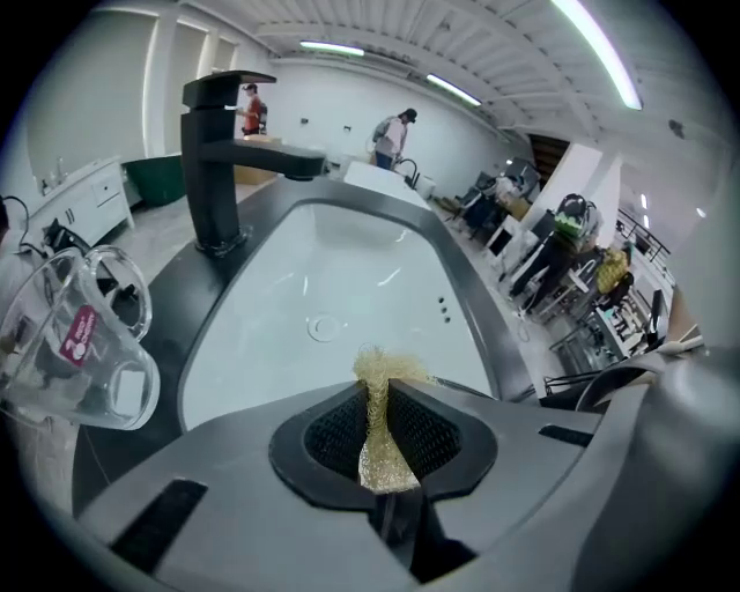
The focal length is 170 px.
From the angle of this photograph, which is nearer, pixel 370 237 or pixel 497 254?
pixel 370 237

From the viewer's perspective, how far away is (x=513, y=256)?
218.5 centimetres

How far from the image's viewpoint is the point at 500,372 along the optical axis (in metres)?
0.188

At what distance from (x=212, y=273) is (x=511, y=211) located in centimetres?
403.7

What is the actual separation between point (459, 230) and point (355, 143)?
3.387 meters

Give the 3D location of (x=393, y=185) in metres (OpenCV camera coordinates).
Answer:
(0.182, -1.112, 1.604)

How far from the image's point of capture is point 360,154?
3.839m

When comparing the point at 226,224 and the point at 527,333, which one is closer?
the point at 226,224

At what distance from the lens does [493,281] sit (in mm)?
2321

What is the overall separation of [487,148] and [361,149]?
351.8cm

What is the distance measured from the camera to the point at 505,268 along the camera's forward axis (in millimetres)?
2323

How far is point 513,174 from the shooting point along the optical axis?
8.959 feet

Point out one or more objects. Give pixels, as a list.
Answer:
- white basin (334, 288)
- golden wire scrubber (384, 435)

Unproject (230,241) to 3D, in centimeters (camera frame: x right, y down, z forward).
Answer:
(-17.6, -6.6, 17.3)

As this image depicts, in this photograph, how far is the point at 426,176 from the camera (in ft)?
13.804

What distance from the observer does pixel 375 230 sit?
40.3 cm

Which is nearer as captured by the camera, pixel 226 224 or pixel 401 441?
pixel 401 441

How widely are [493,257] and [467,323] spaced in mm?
3030
